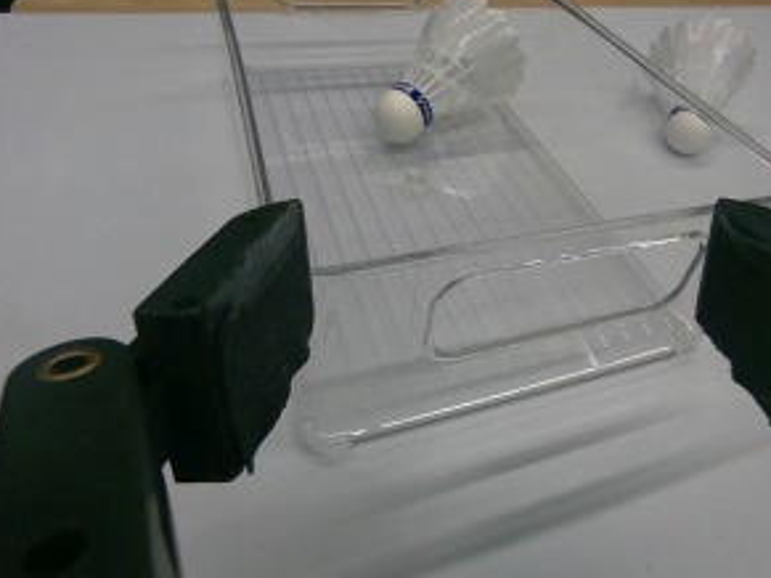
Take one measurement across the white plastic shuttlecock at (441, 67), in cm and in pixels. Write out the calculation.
Actual span ≈ 4.7 cm
Edges: (424, 29), (461, 111)
Span in the image = sqrt((461 - 424)^2 + (111 - 29)^2) = 90 px
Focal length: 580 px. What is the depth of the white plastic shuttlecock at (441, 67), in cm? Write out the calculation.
Depth = focal length * actual span / span in the image = 580 * 4.7 / 90 = 30.3 cm
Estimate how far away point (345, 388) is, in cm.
18.7
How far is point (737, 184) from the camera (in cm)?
31.7
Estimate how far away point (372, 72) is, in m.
0.354
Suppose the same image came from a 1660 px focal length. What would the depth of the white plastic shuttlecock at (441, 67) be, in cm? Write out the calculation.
Depth = focal length * actual span / span in the image = 1660 * 4.7 / 90 = 86.7 cm
